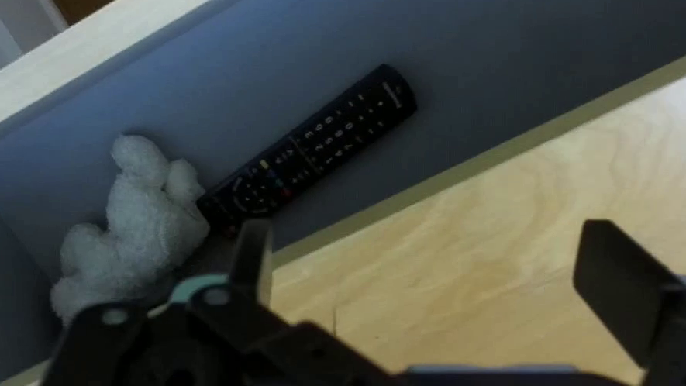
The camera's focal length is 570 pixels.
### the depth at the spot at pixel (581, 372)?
Roughly 100 mm.

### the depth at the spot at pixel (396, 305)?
Roughly 298 mm.

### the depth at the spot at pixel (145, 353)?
Roughly 107 mm.

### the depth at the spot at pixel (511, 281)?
Roughly 295 mm.

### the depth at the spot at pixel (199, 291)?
Roughly 115 mm.

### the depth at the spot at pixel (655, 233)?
Roughly 287 mm.

